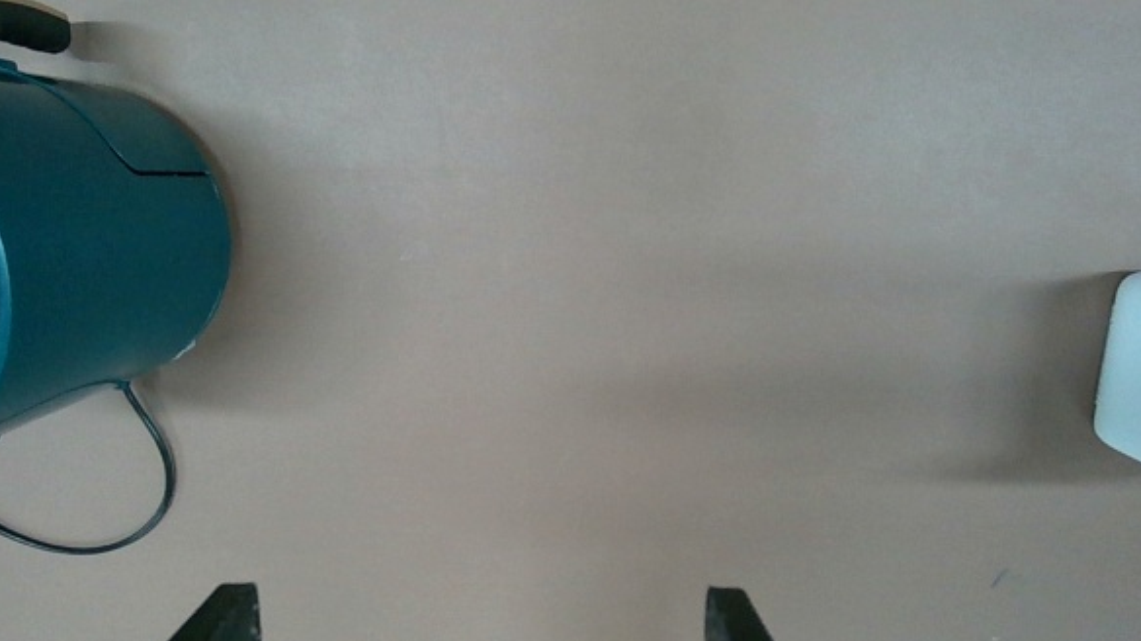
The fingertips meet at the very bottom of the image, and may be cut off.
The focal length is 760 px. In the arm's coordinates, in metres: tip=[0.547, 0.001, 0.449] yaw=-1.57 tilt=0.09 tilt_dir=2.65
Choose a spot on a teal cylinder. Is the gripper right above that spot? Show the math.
Teal cylinder: pixel (65, 249)
Spot straight below the gripper: (540, 336)
Offset right in the picture ≈ -0.243 m
Offset up in the picture ≈ 0.081 m
Picture right, in the arm's axes = (cos(yaw), sin(yaw)) = (cos(-1.57), sin(-1.57)) = (0.001, -1.000)
Picture up, in the arm's axes = (-sin(yaw), cos(yaw)) = (1.000, 0.001)
Move = offset right × picture right + offset up × picture up = -0.243 × (0.001, -1.000) + 0.081 × (1.000, 0.001) = (0.081, 0.243) m
New position = tip + move = (0.547, 0.001) + (0.081, 0.243) = (0.628, 0.244) m
Distance to move = √(0.081² + 0.243²) = 0.256 m
Lined up (within 0.02 m)? 0.256 ≥ 0.02, so no
